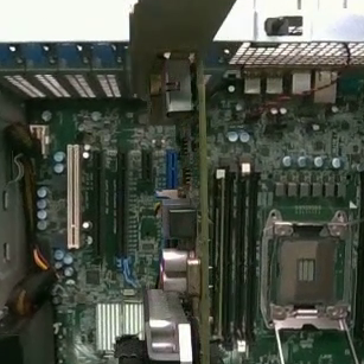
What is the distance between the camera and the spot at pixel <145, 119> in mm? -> Approximately 396 mm.
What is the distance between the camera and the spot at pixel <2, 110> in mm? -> Approximately 328 mm.
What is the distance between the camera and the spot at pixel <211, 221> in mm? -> Approximately 398 mm.
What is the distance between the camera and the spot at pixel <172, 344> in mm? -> Approximately 119 mm.
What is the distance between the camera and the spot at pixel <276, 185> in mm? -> Approximately 400 mm.
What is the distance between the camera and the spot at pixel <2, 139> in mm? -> Approximately 329 mm.
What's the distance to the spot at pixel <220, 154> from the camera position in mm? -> 401 mm from the camera.
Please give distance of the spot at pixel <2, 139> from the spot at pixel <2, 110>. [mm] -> approx 20 mm
